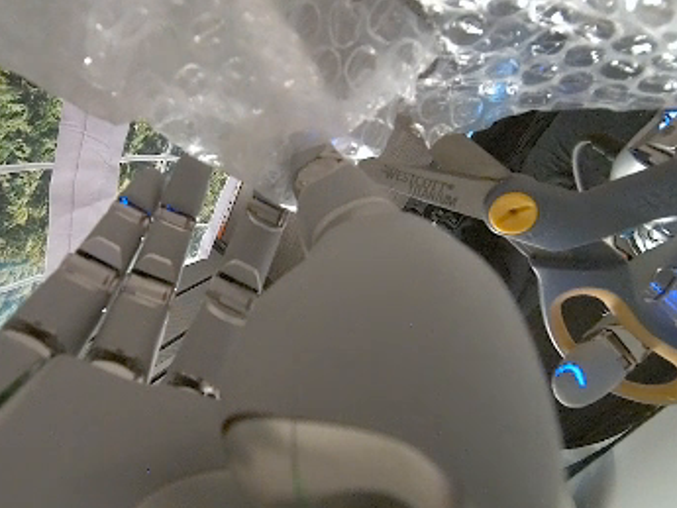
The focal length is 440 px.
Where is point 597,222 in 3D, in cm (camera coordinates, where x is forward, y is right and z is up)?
(18.8, 9.4, 1.0)

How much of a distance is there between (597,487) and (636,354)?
2.025 m

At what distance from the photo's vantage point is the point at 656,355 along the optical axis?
21.3 cm

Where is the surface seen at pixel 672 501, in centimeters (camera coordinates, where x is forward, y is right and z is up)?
(156.2, 102.0, -72.5)

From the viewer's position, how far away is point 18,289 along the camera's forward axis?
26.38 inches

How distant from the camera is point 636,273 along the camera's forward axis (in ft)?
0.704

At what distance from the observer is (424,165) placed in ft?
0.654

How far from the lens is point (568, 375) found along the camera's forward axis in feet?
0.675

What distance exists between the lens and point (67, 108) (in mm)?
633

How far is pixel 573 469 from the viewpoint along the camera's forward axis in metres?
2.023

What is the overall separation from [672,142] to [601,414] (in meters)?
2.066

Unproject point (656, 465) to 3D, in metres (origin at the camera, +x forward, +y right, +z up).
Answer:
(1.713, 1.067, -0.684)

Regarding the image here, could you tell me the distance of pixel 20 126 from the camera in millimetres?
572

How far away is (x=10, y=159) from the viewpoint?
22.75 inches
